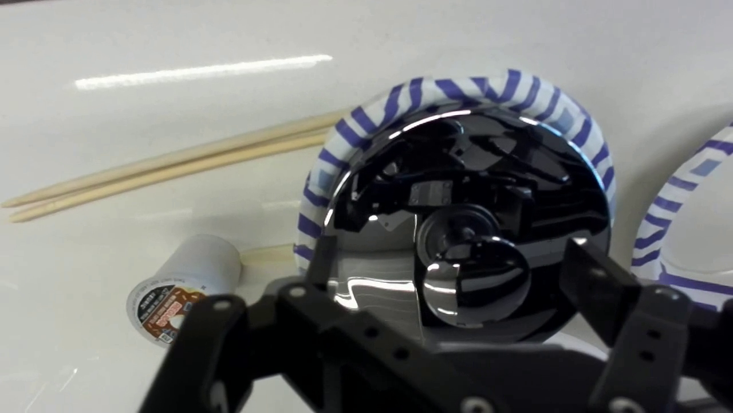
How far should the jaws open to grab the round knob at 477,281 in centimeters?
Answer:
about 4.4 cm
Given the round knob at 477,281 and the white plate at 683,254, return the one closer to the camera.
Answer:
the round knob
